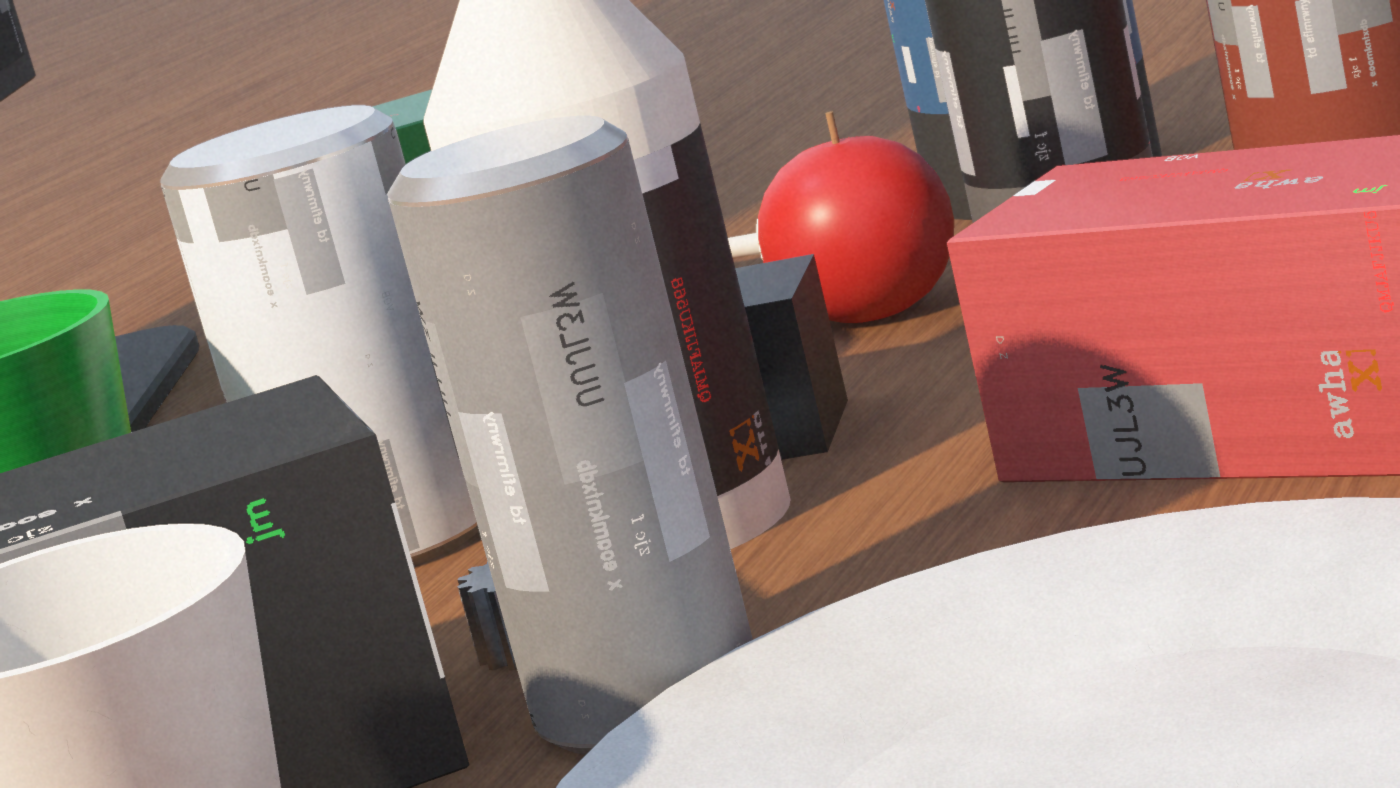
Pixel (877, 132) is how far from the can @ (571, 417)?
62.5 cm.
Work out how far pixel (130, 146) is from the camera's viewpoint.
166.9 cm.
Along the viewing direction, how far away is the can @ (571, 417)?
57.7 cm.
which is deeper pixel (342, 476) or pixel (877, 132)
Pixel (877, 132).
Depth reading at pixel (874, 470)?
75.0 cm.
